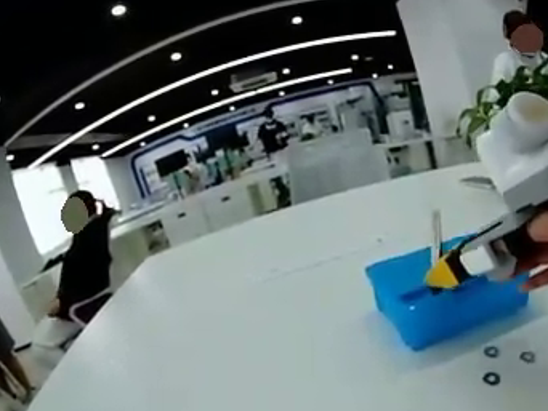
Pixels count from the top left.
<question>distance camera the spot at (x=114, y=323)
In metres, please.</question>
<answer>0.642 m</answer>
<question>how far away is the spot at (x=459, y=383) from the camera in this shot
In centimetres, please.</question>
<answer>22.6 cm</answer>
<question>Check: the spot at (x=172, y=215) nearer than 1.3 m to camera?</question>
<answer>No</answer>
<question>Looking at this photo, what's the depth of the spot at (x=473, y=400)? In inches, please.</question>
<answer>7.9 in</answer>
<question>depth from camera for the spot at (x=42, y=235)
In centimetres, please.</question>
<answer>421.8 cm</answer>
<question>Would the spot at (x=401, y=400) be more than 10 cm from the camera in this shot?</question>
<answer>Yes</answer>
